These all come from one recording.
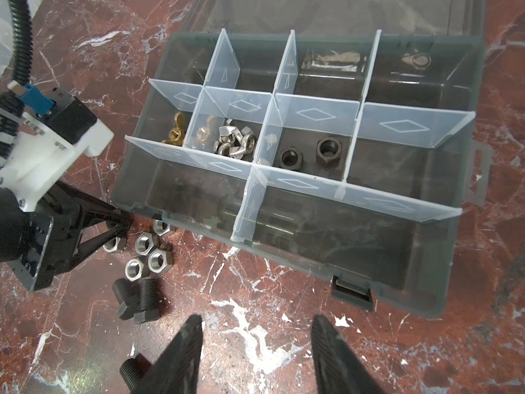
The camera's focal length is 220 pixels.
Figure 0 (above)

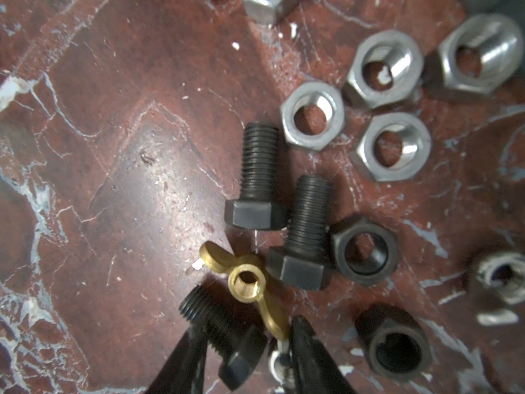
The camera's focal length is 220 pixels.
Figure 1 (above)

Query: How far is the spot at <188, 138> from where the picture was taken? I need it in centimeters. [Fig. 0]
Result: About 21.0 cm.
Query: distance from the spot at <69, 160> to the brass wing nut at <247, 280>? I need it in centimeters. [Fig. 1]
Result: Around 11.3 cm.
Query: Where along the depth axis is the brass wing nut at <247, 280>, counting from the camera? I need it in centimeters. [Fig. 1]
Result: It's 10.7 cm away.
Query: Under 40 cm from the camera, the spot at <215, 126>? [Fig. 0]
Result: yes
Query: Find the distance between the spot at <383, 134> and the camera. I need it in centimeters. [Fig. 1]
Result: The camera is 9.8 cm from the spot at <383, 134>.
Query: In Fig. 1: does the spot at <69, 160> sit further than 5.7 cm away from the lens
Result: yes
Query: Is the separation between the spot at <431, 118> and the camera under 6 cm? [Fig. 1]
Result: no
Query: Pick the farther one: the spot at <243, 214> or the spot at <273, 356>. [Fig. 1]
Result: I think the spot at <273, 356>.
